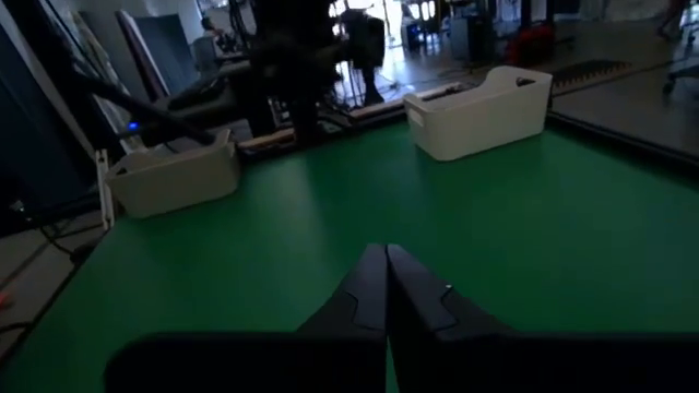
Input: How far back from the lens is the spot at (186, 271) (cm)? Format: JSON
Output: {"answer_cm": 42.2}
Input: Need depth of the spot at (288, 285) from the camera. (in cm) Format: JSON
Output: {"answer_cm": 36.2}
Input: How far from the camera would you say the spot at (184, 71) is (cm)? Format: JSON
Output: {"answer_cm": 464.3}
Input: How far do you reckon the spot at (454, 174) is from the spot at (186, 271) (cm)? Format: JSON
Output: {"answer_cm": 36.4}
